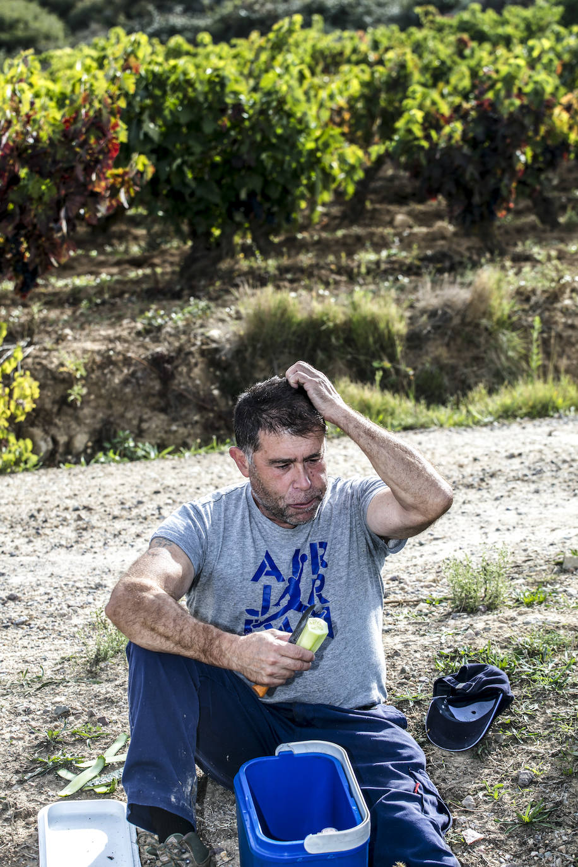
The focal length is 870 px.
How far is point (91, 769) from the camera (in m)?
2.84
